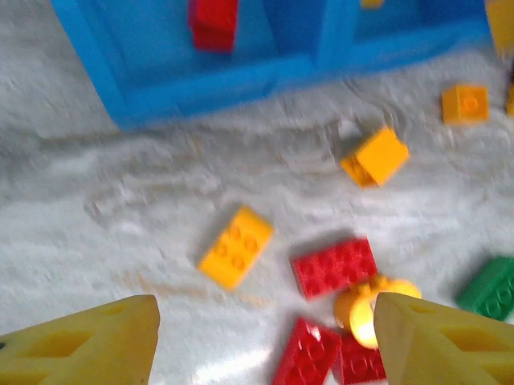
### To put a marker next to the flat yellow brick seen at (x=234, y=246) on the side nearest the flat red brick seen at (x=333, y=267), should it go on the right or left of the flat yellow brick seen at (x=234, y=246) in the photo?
right

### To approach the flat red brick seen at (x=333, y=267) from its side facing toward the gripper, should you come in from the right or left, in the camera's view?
left

